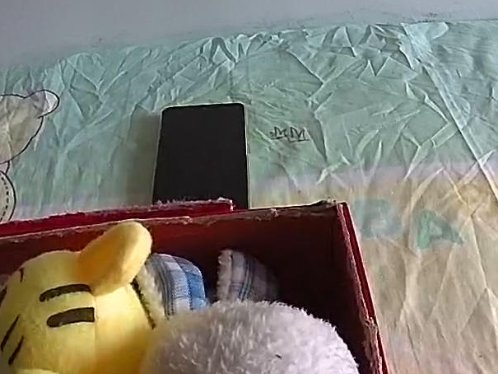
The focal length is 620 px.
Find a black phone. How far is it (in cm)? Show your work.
Location: (202, 141)
Opposite edges: (157, 156), (246, 156)
Size in pixels = 246 - 157 = 89 px
Actual size ~ 7.1 cm
Depth = focal length * actual size / size in pixels = 620 * 7.1 / 89 = 49.5 cm
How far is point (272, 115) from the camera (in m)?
0.527
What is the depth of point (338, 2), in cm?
60.8
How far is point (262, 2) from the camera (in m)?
0.605
